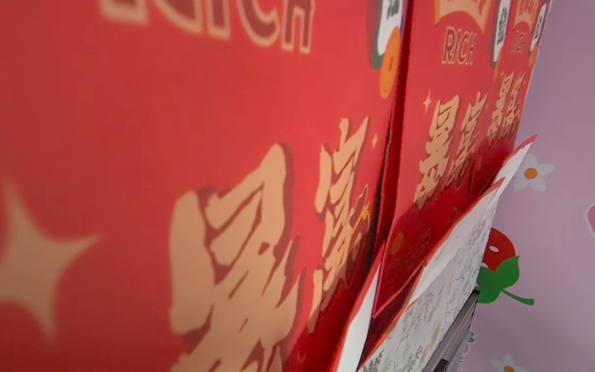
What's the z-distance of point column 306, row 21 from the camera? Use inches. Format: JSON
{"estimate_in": 3.6}
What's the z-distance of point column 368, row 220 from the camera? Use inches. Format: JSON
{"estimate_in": 6.7}
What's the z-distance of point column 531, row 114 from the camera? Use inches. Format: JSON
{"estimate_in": 23.6}
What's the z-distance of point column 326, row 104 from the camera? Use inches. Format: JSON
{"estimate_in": 4.4}
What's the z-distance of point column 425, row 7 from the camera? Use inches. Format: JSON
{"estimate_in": 6.3}
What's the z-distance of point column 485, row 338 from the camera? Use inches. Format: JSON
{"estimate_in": 27.3}
